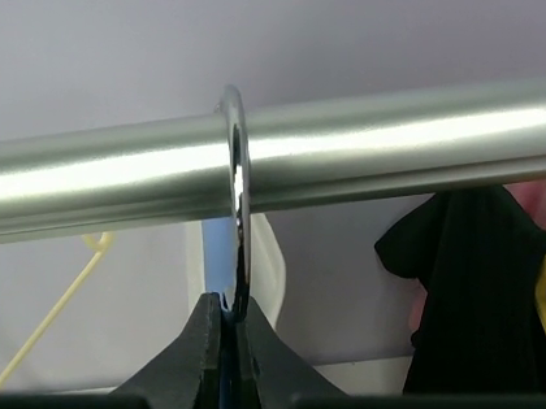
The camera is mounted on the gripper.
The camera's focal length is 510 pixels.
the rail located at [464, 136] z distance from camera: 9.6 centimetres.
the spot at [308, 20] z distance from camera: 32.4 centimetres.
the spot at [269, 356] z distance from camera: 9.4 centimetres.
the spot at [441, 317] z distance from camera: 36.5 centimetres.
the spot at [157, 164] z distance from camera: 9.2 centimetres.
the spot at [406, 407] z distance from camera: 3.3 centimetres.
